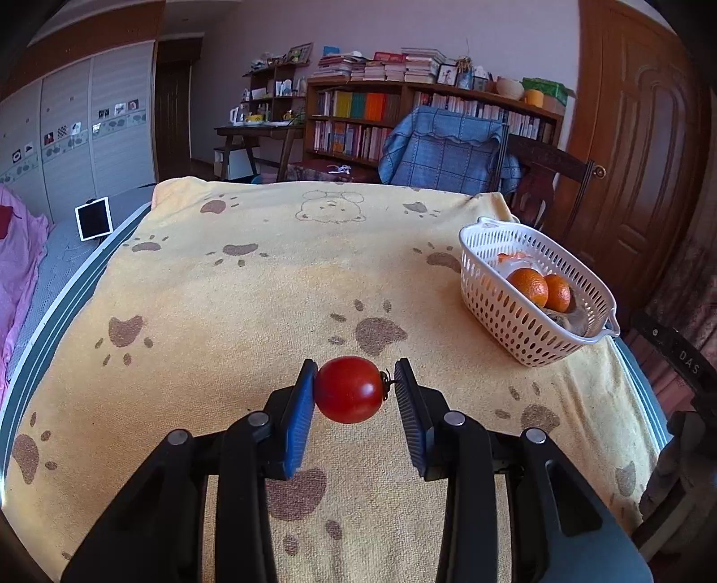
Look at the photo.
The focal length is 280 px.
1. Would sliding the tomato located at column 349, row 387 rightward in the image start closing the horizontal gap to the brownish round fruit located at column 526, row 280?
Yes
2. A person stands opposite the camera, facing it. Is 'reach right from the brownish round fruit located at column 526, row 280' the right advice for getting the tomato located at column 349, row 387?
Yes
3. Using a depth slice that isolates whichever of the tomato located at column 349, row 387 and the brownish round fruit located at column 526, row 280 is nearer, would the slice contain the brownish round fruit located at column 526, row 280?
No
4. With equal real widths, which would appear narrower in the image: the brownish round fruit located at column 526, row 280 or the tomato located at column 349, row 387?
The brownish round fruit
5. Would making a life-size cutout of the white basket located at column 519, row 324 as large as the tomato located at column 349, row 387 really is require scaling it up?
No
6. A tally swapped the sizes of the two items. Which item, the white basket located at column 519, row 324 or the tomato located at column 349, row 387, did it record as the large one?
The tomato
